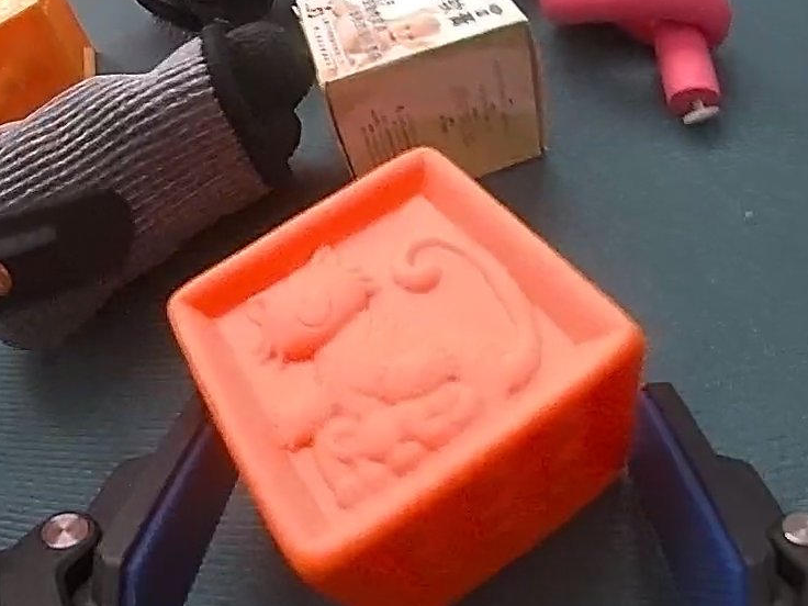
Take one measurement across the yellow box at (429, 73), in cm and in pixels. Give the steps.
Real span ≈ 5.0 cm
Endpoints: (329, 106), (534, 40)
Span in the image = √((534 − 329)² + (106 − 40)²) = 215 px
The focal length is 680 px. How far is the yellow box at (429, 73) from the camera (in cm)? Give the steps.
Depth = focal length × real span ÷ span in the image = 680 × 5.0 ÷ 215 = 15.8 cm
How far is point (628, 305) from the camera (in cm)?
14.5
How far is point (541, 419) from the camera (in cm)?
8.2
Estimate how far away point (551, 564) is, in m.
0.111
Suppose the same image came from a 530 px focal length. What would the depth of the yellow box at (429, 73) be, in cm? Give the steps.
Depth = focal length × real span ÷ span in the image = 530 × 5.0 ÷ 215 = 12.3 cm
